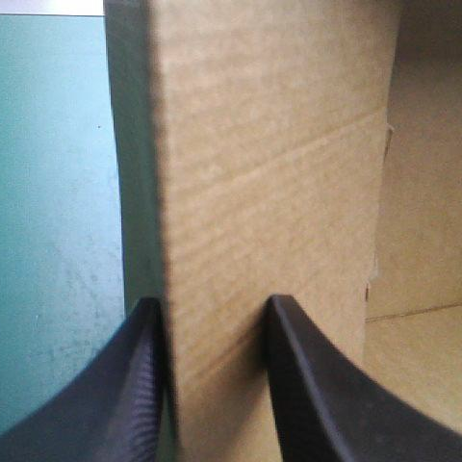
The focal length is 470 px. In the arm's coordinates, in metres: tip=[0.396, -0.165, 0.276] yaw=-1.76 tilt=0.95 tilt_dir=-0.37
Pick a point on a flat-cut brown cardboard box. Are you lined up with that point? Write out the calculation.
Flat-cut brown cardboard box: pixel (278, 132)
Spot straight below the gripper: (217, 332)
Error right in the picture ~ 0.005 m
Error up in the picture ~ 0.033 m
Picture right, in the arm's axes = (cos(yaw), sin(yaw)) = (cos(-1.76), sin(-1.76)) = (-0.188, -0.982)
Picture up, in the arm's axes = (-sin(yaw), cos(yaw)) = (0.982, -0.188)
Move = error right * picture right + error up * picture up = 0.005 * (-0.188, -0.982) + 0.033 * (0.982, -0.188) = (0.031, -0.011) m
New position = tip + move = (0.396, -0.165) + (0.031, -0.011) = (0.427, -0.176) m
Length of the move = sqrt(0.031**2 + (-0.011)**2) = 0.033 m
Lined up (within 0.02 m)? 0.033 >= 0.02, so no
